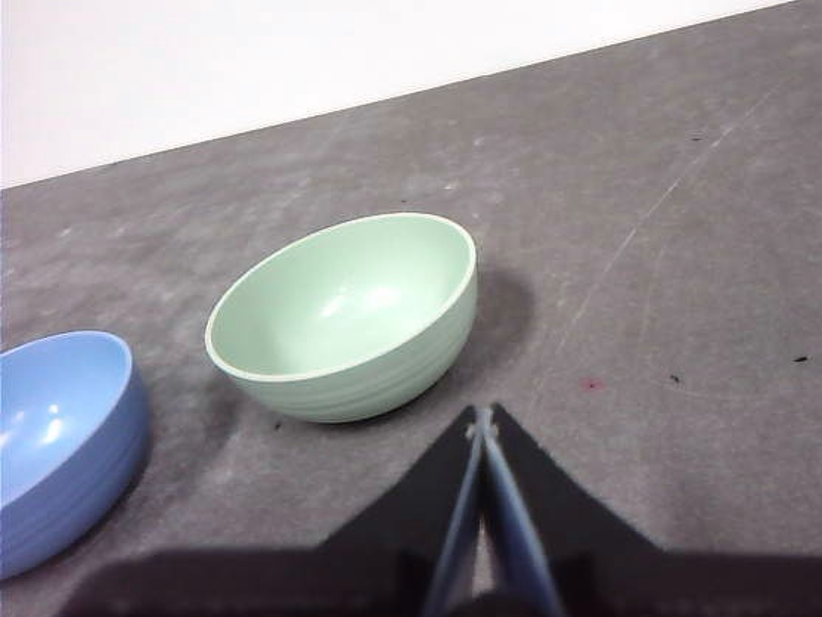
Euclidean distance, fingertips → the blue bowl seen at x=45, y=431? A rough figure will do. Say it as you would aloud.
Three hundred forty-one millimetres

